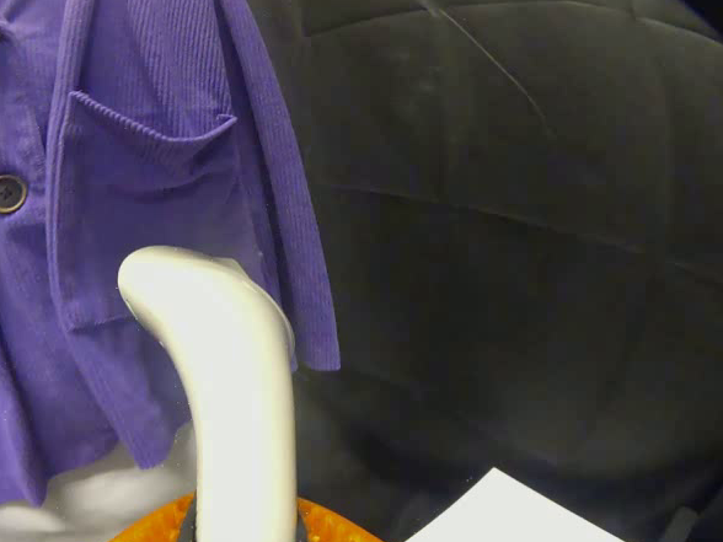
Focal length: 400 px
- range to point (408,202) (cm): 63.6
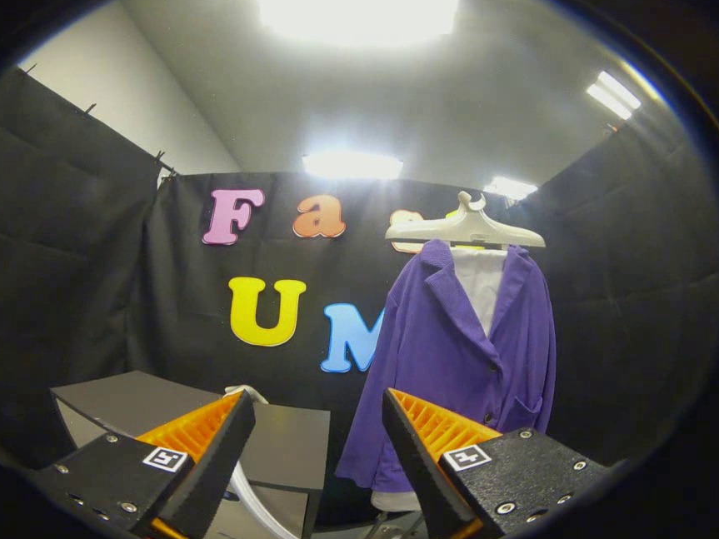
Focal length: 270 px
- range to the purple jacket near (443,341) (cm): 47.7
